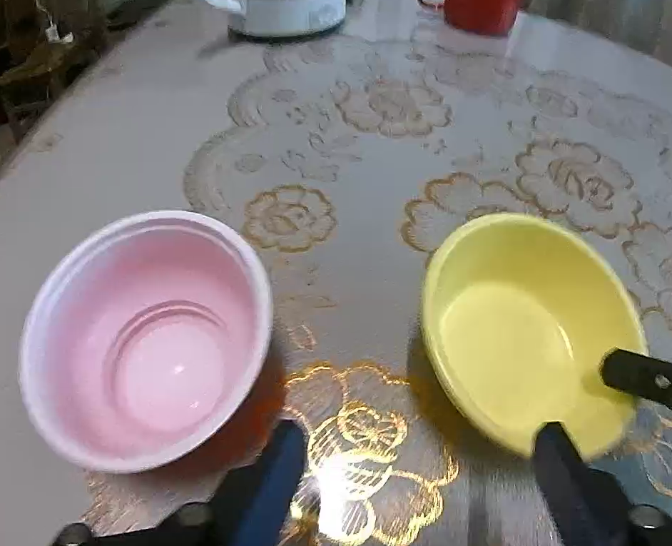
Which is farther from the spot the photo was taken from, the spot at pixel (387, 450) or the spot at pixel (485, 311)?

the spot at pixel (485, 311)

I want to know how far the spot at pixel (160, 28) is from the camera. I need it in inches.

around 17.9 in

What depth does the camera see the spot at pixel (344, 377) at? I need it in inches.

around 8.0 in

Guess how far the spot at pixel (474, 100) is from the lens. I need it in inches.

around 13.8 in

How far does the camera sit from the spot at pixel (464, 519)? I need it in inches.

around 6.4 in

